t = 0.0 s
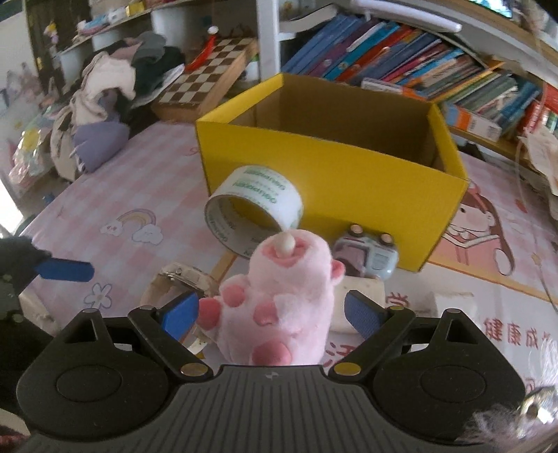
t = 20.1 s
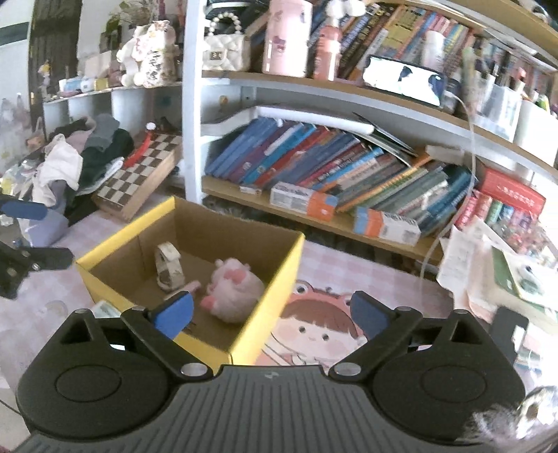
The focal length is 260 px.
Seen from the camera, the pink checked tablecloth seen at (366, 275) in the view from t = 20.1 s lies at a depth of 48.0 centimetres.
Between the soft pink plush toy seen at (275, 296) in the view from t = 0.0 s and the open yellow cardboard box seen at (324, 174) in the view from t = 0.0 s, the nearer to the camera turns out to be the soft pink plush toy.
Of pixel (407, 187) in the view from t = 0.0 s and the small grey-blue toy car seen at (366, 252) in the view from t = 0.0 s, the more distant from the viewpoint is the small grey-blue toy car seen at (366, 252) in the view from t = 0.0 s.
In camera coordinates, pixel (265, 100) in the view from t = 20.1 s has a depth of 72.2 centimetres.
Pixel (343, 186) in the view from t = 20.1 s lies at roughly 57.1 centimetres from the camera.
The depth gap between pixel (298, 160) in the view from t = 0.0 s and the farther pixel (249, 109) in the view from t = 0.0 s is 8.7 centimetres.
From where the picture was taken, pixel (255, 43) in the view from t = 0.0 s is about 52.3 centimetres away.
